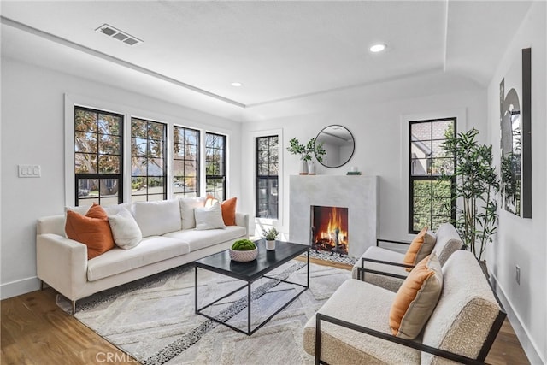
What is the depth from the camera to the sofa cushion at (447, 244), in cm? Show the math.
Edges: (432, 253), (456, 230)
Actual size across the line of sight ≈ 25.7 cm
Size in the image = √((456 − 432)² + (253 − 230)²) = 33 px
Focal length ≈ 280 px
Depth = focal length × actual size / size in the image = 280 × 25.7 / 33 = 218.1 cm
